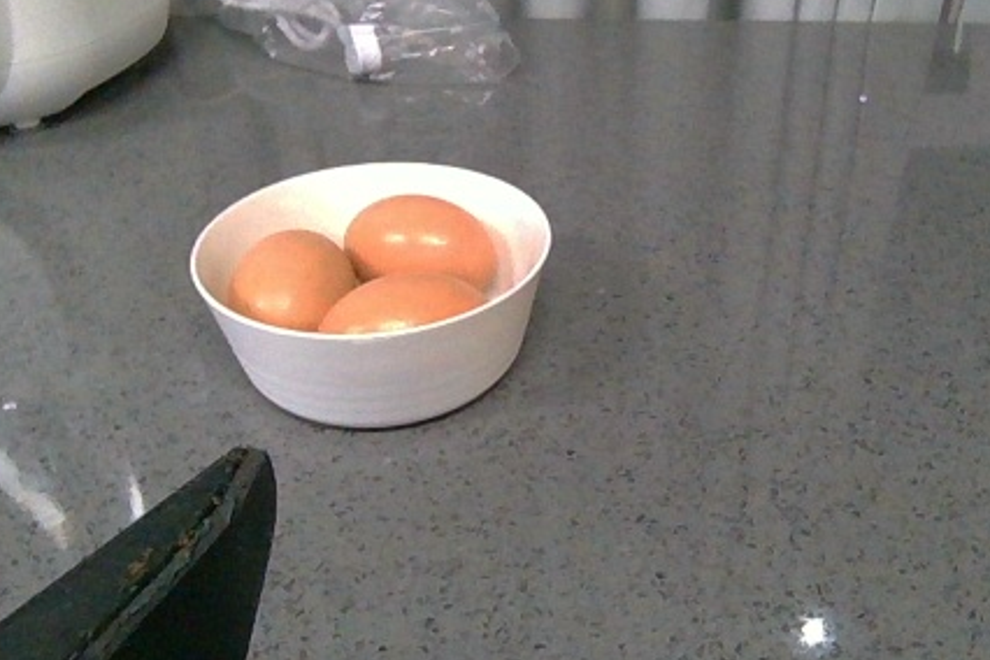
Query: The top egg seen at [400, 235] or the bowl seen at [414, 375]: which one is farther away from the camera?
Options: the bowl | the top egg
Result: the top egg
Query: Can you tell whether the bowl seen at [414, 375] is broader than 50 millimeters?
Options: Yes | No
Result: Yes
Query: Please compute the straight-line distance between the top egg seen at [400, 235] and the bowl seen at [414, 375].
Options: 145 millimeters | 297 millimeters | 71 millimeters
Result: 71 millimeters
